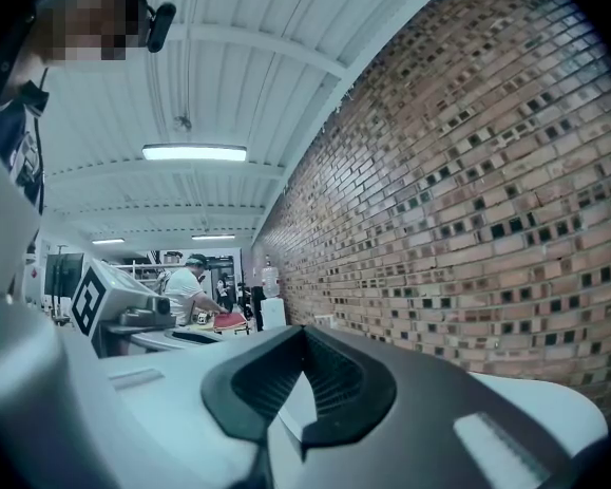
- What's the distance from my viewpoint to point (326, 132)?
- 1.28 m
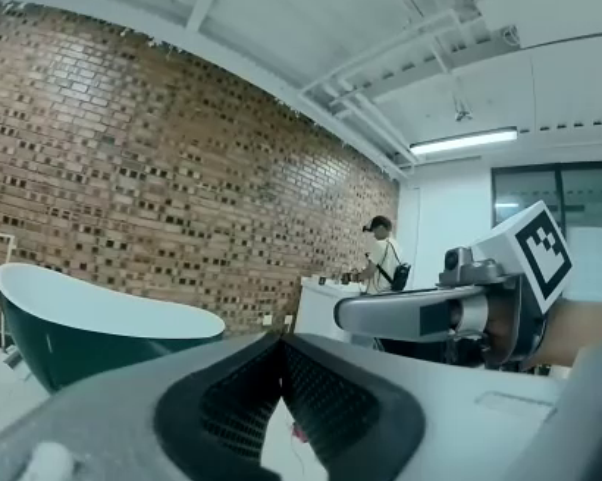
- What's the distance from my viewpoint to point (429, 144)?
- 2.22 m
